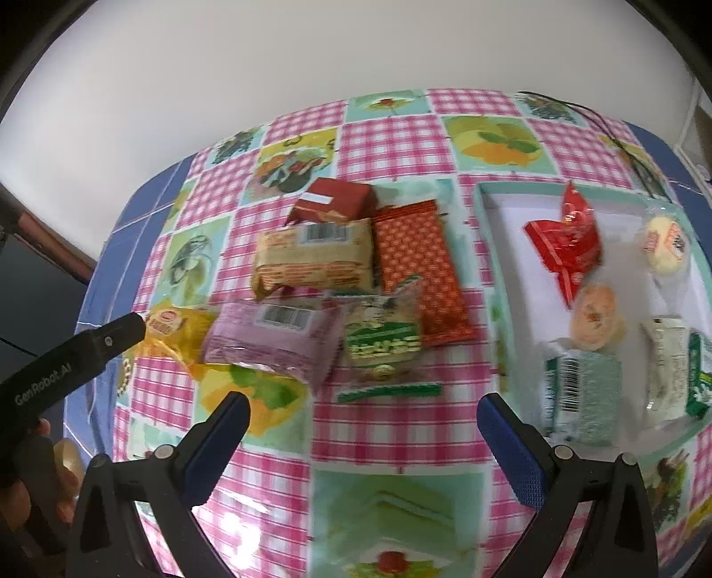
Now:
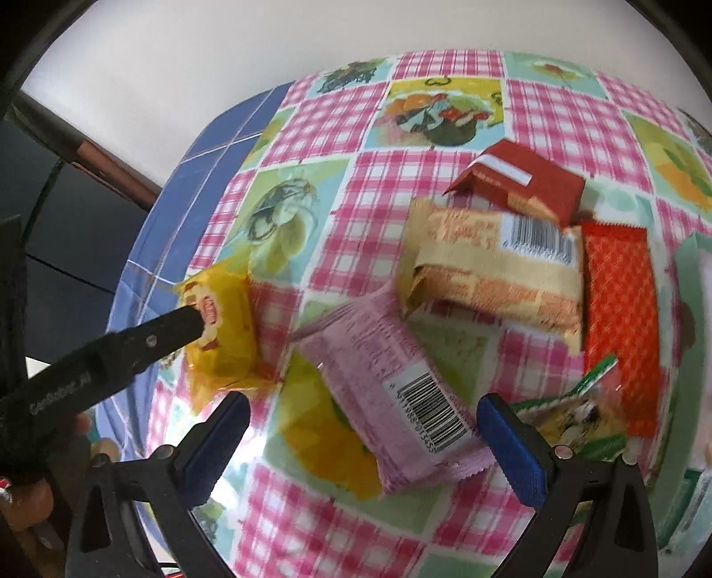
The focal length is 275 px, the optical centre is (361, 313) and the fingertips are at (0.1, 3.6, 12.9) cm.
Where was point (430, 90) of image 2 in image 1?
[286, 150]
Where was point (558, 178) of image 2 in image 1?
[351, 191]
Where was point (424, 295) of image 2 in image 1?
[263, 286]
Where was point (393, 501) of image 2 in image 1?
[276, 430]
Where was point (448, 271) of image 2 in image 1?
[268, 267]
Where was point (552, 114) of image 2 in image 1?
[371, 143]
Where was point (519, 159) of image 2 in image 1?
[326, 188]
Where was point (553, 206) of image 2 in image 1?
[344, 211]
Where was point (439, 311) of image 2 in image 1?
[283, 297]
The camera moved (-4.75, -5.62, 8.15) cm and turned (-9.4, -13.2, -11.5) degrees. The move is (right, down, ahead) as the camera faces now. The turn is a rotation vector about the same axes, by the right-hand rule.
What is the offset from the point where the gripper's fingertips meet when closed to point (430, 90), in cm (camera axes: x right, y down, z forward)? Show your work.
Same point in image 1: (286, 150)
Lens distortion: too large to triangulate
Depth by eye ≈ 19.0 cm
Right of the camera ≈ 6.6 cm
Down from the camera ≈ -21.3 cm
Offset = (right, down, depth) - fingertips = (6.6, -21.3, 19.0) - (0.1, 3.6, 12.9) = (6.5, -24.9, 6.1) cm
If I closed now, would that point be between the fingertips? no
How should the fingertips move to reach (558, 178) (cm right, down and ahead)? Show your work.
Same point in image 1: (351, 191)
Lens distortion: too large to triangulate
Depth by eye ≈ 11.0 cm
Right of the camera ≈ 11.1 cm
Down from the camera ≈ -7.6 cm
Offset = (right, down, depth) - fingertips = (11.1, -7.6, 11.0) - (0.1, 3.6, 12.9) = (11.0, -11.2, -1.9) cm
If I closed now, would that point be between the fingertips? no
